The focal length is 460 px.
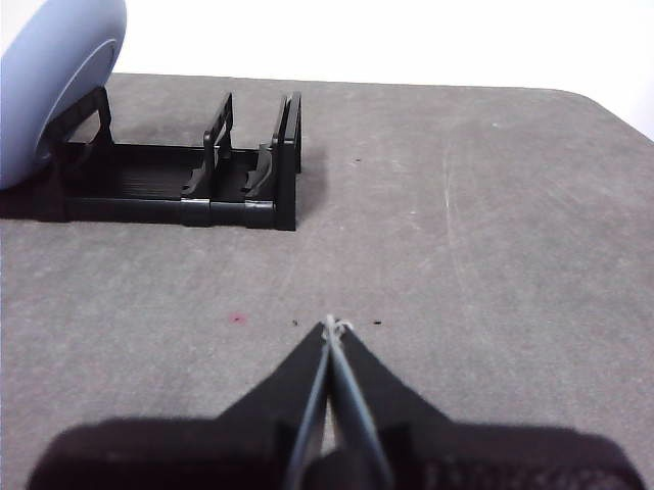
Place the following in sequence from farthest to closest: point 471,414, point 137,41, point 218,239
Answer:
point 137,41
point 218,239
point 471,414

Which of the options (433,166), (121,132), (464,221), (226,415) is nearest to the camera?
(226,415)

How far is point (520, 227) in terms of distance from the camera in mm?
396

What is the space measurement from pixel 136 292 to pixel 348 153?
0.281 meters

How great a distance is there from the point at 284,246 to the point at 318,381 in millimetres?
264

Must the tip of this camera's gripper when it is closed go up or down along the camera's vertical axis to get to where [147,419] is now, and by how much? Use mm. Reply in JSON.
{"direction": "down", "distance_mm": 62}

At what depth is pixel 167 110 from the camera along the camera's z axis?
22.99 inches

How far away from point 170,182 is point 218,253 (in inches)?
4.65

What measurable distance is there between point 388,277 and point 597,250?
0.178 metres

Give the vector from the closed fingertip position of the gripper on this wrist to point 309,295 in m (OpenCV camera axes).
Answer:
(-0.018, 0.010, 0.179)

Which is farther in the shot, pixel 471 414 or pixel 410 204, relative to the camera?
pixel 410 204

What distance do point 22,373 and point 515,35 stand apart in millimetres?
722

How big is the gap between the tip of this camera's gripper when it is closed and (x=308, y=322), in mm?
161

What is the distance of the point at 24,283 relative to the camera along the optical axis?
30.7 cm

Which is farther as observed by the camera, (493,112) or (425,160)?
(493,112)

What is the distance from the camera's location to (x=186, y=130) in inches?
21.23

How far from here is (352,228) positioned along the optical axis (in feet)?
1.265

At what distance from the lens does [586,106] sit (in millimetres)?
680

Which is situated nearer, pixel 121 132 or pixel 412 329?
pixel 412 329

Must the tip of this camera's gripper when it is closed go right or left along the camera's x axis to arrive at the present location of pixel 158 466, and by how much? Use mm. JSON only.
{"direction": "left", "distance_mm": 20}

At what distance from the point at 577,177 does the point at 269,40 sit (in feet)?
1.535

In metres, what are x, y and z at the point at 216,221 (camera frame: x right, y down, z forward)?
(-0.097, -0.019, 0.376)

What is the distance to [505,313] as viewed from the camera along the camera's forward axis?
0.308 metres

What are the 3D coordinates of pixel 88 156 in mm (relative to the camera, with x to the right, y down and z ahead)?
(-223, -79, 419)

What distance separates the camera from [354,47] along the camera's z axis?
0.694 metres

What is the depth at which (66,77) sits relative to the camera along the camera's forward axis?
310mm

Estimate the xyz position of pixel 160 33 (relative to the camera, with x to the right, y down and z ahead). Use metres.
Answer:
(-0.255, -0.309, 0.679)
